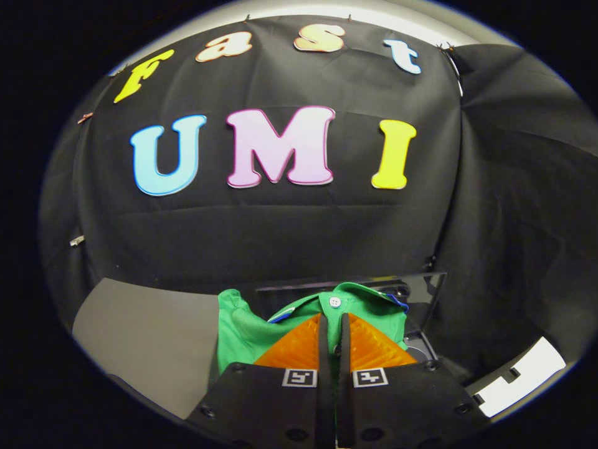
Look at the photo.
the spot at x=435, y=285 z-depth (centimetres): 34.4
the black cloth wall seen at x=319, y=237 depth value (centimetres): 74.9
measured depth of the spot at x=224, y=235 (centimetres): 71.7
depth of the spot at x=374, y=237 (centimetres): 76.6
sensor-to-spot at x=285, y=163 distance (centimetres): 65.2
